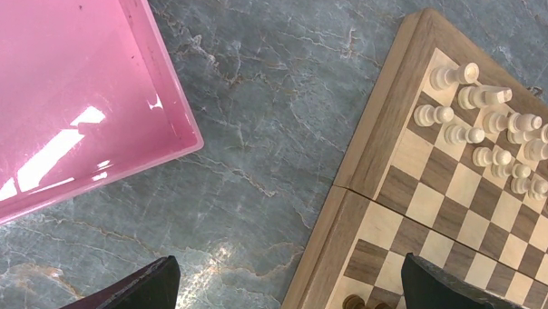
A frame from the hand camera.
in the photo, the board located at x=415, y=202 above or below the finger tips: above
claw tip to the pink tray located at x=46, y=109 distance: 16.8 cm
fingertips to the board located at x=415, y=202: 18.2 cm
